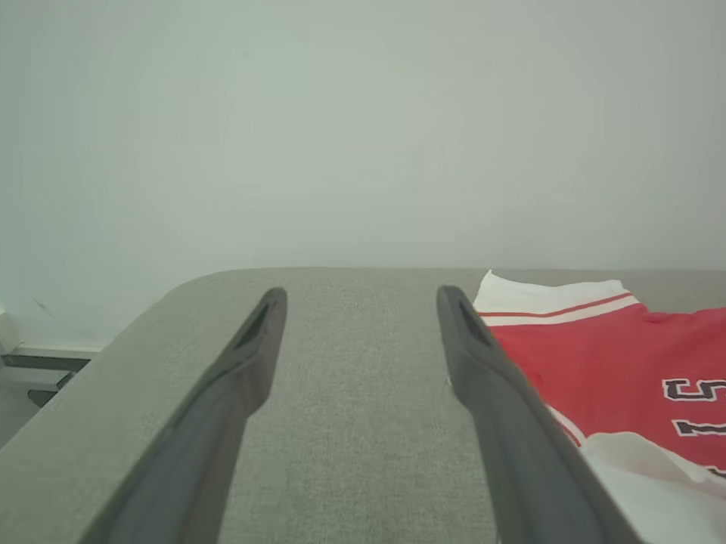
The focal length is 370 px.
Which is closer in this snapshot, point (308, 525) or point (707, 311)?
point (308, 525)

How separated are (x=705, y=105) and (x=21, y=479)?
0.874 meters

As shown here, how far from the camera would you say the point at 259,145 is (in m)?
0.586

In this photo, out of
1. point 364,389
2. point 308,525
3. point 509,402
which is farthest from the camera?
point 364,389

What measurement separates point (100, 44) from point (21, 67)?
148mm

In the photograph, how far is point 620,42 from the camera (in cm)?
50.0

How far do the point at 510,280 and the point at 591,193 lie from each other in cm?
28.9

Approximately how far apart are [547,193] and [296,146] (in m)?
0.403

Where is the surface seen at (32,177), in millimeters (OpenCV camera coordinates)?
(-583, -167, 630)

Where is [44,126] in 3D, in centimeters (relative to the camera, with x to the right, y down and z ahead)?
(-52.6, -24.2, 59.3)

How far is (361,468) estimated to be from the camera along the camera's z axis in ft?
0.734

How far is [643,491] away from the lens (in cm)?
18.0

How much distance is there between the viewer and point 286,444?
0.240m

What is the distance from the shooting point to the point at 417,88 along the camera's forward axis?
54.1 cm

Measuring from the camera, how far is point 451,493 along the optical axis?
0.208 meters

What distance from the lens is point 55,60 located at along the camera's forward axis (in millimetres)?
552

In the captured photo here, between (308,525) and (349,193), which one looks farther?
(349,193)

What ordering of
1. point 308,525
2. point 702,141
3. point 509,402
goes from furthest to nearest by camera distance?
point 702,141, point 308,525, point 509,402

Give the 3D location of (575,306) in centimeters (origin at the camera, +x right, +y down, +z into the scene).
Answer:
(20.1, 3.3, 34.7)

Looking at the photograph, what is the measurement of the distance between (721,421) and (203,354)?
0.403m

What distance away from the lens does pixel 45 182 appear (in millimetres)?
633

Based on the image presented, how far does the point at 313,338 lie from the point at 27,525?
22.9 cm

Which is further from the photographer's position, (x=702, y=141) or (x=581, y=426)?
(x=702, y=141)
